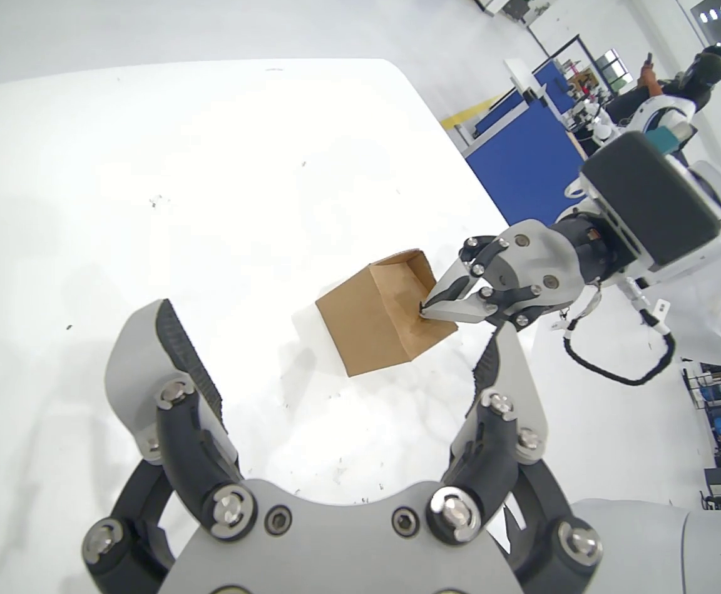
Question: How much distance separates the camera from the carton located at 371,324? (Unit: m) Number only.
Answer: 0.25

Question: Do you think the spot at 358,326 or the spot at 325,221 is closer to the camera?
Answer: spot at 358,326

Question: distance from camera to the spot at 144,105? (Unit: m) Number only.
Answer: 0.25

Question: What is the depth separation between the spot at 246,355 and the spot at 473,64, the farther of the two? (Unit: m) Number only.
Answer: 3.69

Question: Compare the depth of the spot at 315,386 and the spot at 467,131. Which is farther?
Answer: spot at 467,131

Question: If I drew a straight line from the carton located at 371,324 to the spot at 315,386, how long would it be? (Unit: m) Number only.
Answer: 0.07

